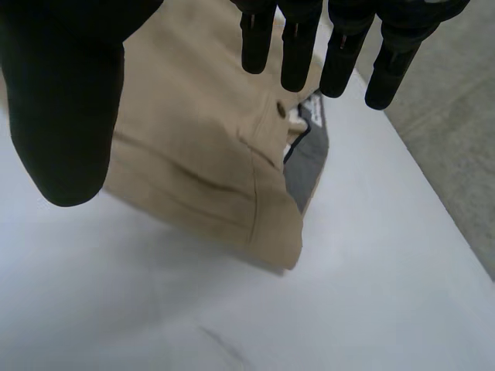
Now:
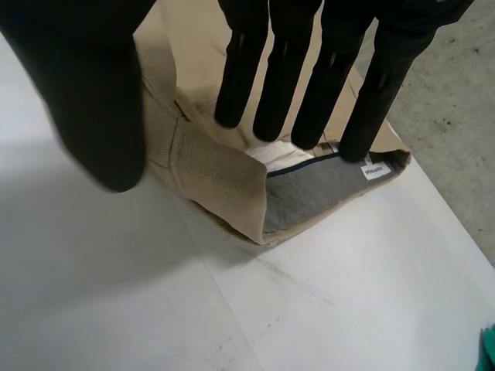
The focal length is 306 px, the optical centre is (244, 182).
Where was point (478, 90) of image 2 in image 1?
out of view
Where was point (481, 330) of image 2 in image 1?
out of view
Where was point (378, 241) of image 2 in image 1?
[382, 343]
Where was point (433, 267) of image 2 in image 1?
out of view
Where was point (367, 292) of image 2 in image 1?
out of view
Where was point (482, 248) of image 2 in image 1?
out of view
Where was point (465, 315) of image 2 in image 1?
out of view
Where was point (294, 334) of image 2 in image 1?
out of view
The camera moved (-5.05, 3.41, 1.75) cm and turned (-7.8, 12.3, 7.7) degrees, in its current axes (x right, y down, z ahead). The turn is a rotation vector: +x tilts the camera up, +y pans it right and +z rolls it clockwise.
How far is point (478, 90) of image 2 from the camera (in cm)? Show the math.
Match in image 1: out of view, so can't triangulate
Depth by eye ~ 48.8 cm
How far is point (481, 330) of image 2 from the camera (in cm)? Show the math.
Match in image 1: out of view, so can't triangulate
Depth by eye ~ 33.1 cm
